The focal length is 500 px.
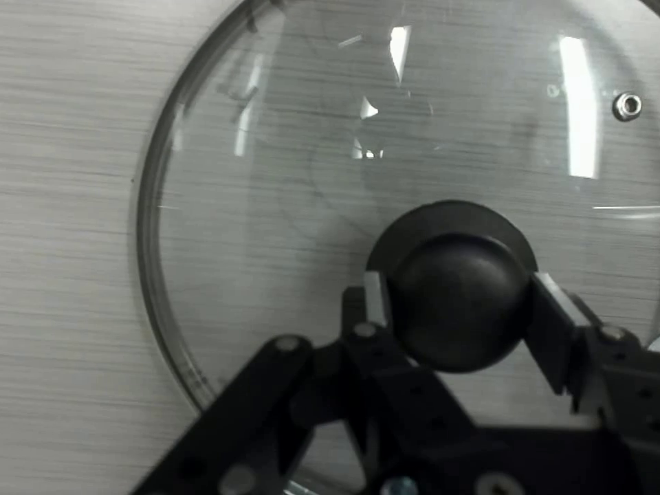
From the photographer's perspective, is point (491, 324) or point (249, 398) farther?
point (491, 324)

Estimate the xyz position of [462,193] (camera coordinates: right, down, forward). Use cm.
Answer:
(5.6, -2.3, 21.0)

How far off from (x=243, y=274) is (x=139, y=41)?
0.333 feet

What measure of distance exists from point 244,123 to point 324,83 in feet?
0.120

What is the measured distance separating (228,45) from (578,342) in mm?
164

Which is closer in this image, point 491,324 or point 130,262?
point 491,324

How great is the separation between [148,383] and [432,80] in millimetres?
182

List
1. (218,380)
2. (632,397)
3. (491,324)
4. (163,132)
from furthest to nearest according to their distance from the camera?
1. (218,380)
2. (163,132)
3. (491,324)
4. (632,397)

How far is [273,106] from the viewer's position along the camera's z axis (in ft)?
0.672

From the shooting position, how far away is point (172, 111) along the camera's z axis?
0.204 meters

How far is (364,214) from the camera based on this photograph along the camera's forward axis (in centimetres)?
21.4

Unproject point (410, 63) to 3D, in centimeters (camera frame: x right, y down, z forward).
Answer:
(3.2, -7.3, 19.8)

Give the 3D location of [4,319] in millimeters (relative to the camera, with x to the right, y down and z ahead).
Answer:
(-142, 32, 230)

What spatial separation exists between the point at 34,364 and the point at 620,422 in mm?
237

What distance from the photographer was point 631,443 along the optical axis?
7.9 centimetres

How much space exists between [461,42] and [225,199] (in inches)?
4.51

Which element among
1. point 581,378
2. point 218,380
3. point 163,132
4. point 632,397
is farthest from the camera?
point 218,380

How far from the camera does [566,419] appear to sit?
0.235m

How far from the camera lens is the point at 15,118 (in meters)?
0.212

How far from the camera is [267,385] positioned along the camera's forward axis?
0.348 ft

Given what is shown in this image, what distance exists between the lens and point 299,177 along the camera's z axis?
0.211 meters

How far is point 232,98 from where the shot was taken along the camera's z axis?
0.206 meters
